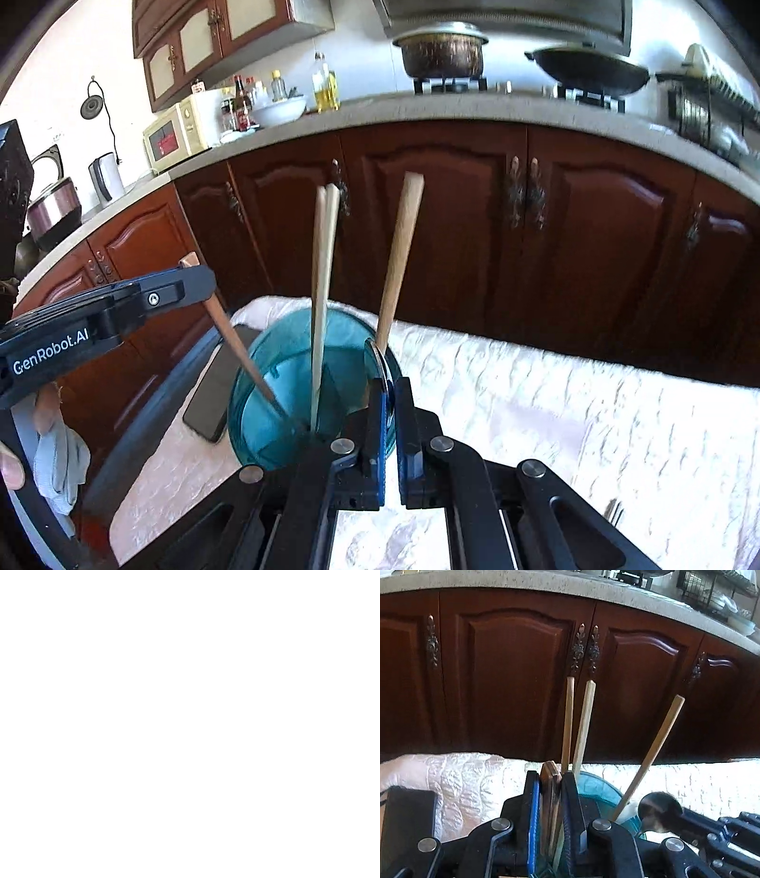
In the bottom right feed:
Question: Give me the range from the camera to the metal spoon at [660, 811].
Answer: about 6.8 inches

Question: Could you estimate how far the black phone at [407, 827] is from the camera?
Answer: about 8.8 inches

Question: What's the z-distance of point [695, 738] from the camera?
Answer: about 39.2 inches

Question: I need to know: is point [527, 685] nearer the camera than point [660, 713] is? (Y/N)
Answer: Y

Question: What depth does the camera see point [706, 801] at?
Answer: about 14.4 inches

